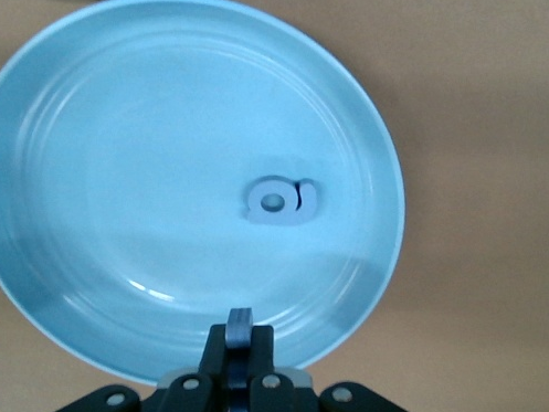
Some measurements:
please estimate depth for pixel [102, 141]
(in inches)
The depth is 8.2 in.
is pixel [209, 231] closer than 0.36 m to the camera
yes
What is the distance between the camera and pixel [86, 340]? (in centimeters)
Estimated at 22.5 cm.
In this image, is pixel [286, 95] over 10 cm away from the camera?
yes
